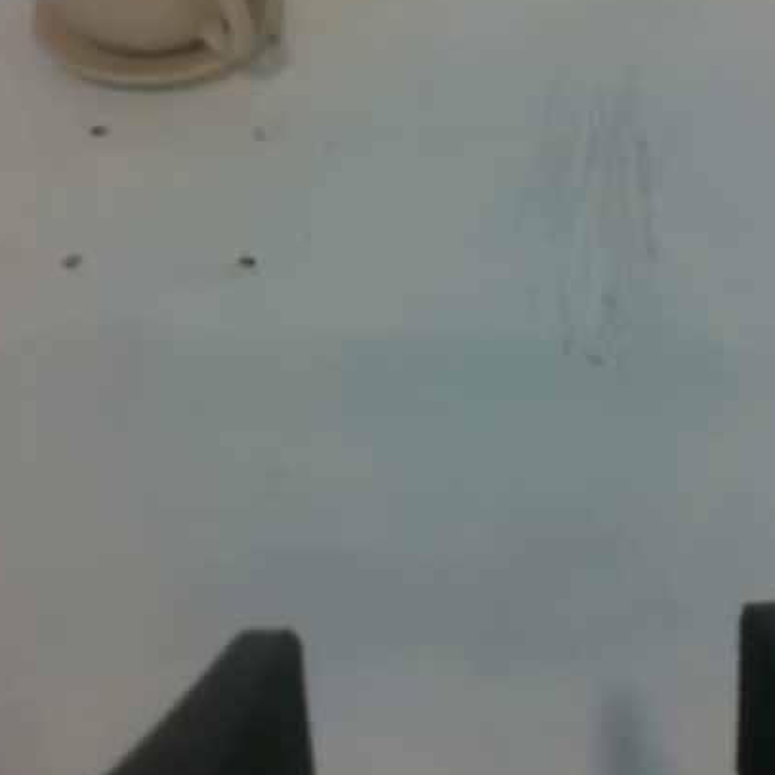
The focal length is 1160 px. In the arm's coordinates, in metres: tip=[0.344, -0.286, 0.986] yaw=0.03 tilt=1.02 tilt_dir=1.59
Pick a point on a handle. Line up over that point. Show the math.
Handle: at (237, 44)
Where the gripper would land: below the image
Error right in the image: about -0.086 m
Error up in the image: about 0.364 m
Image right, in the arm's axes = (cos(yaw), sin(yaw)) = (cos(0.03), sin(0.03)) = (1.000, 0.030)
Image up, in the arm's axes = (-sin(yaw), cos(yaw)) = (-0.030, 1.000)
Move = error right * image right + error up * image up = -0.086 * (1.000, 0.030) + 0.364 * (-0.030, 1.000) = (-0.097, 0.361) m
Target = tip + move = (0.344, -0.286) + (-0.097, 0.361) = (0.247, 0.075) m
Distance to move = sqrt((-0.097)^2 + 0.361^2) = 0.374 m
Lined up before the move (within 0.02 m)? 0.374 >= 0.02, so no
